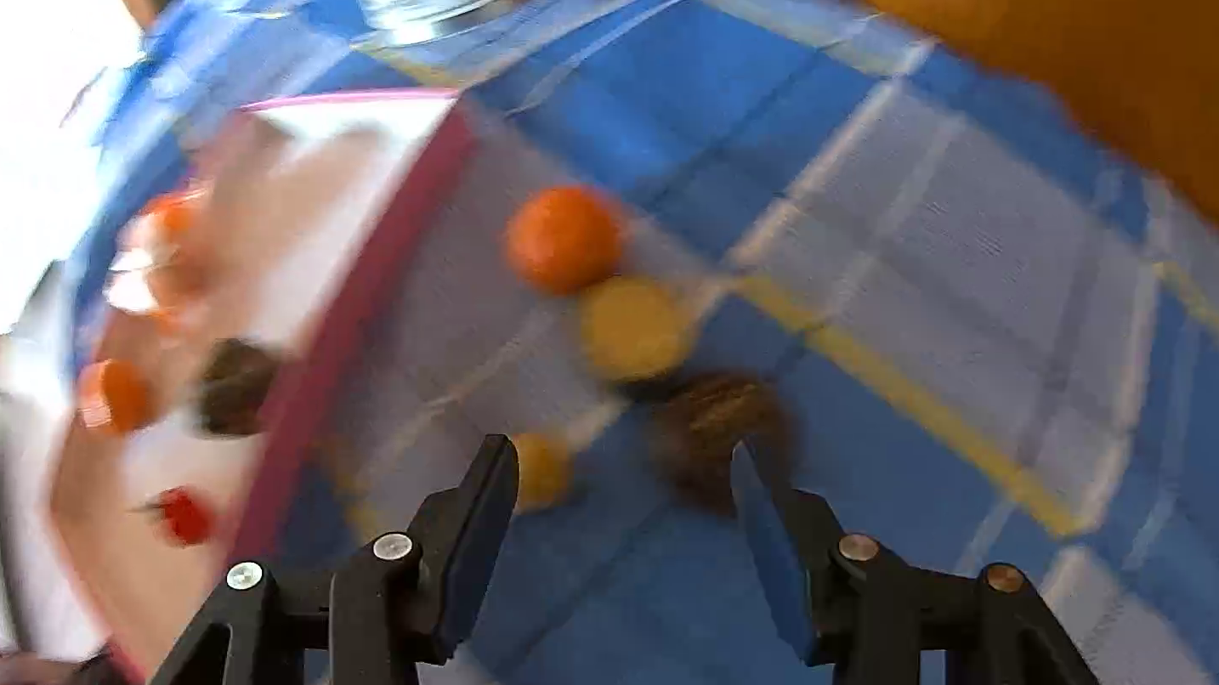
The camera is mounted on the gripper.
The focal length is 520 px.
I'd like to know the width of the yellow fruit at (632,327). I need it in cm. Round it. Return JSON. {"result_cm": 3}
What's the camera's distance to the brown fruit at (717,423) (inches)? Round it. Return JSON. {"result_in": 6}
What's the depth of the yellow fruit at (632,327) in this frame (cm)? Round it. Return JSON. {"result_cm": 16}
